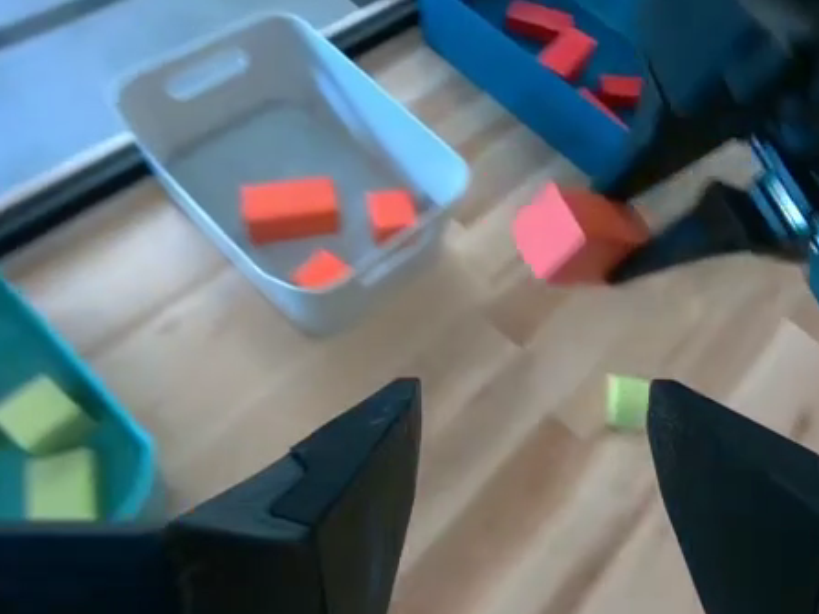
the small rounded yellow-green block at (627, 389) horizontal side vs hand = right
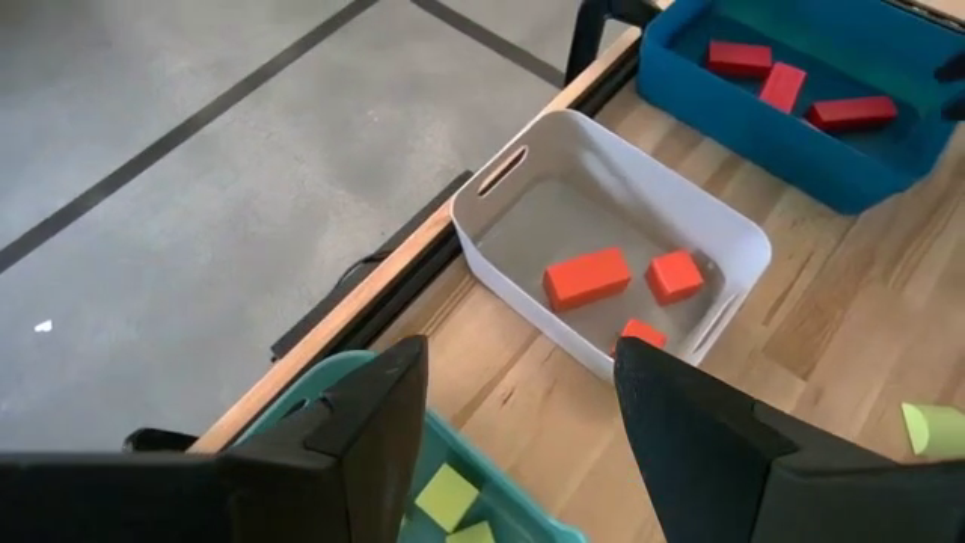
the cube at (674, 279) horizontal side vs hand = right
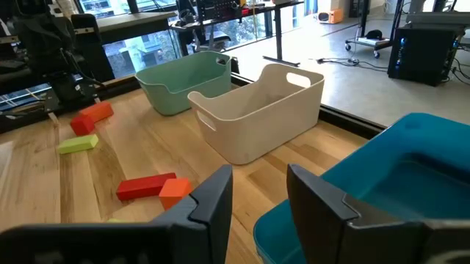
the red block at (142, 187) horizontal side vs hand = left
